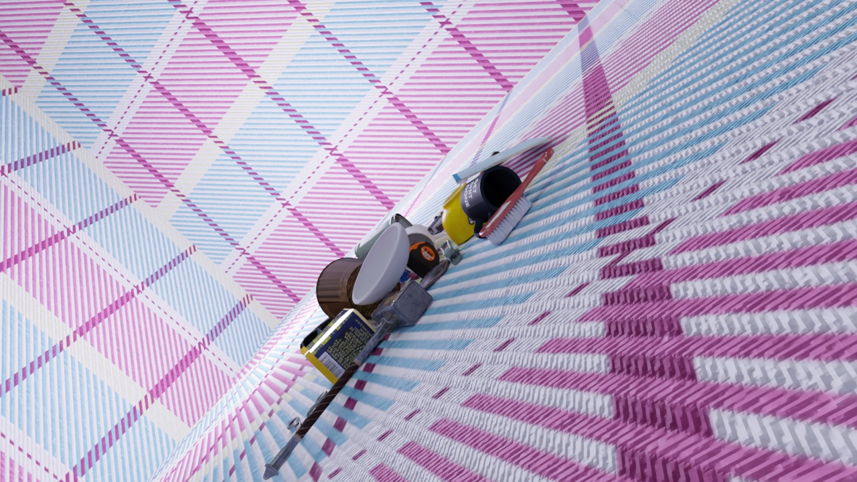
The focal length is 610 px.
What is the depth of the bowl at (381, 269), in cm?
100.6
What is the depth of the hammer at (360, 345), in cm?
85.0
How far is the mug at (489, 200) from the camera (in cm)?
93.5
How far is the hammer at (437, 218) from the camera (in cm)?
126.8
